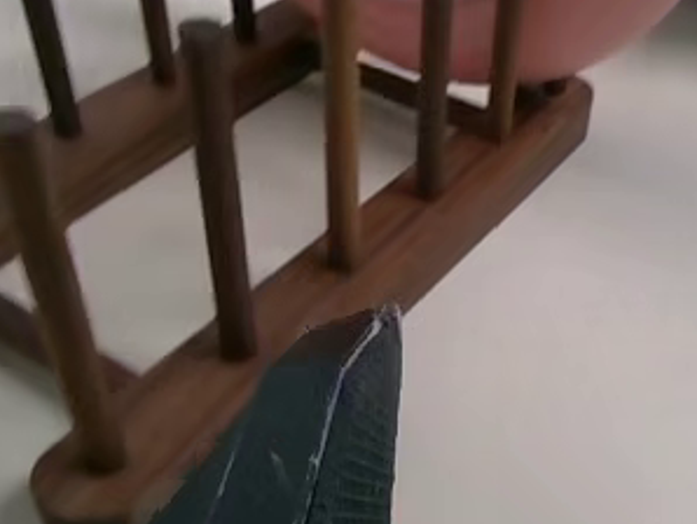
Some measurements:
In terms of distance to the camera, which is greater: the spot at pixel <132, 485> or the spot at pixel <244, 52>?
the spot at pixel <244, 52>

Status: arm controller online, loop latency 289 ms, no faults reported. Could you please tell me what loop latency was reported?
289 ms.

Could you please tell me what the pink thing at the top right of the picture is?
It looks like part of a smooth, rounded pink object, possibly a bowl.

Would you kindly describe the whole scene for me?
A brown wooden rack with two rows of upright pegs stands on a pale, plain surface. A rounded pink object is partly visible at its far end, and a dark gripper finger reaches in from the bottom of the view.

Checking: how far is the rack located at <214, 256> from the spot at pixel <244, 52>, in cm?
13 centimeters

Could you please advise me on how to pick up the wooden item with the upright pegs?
Grip it gently but firmly by one of its solid base rails or a sturdy peg, and lift slowly so that it stays level.

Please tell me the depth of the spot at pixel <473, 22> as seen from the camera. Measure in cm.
26 centimeters

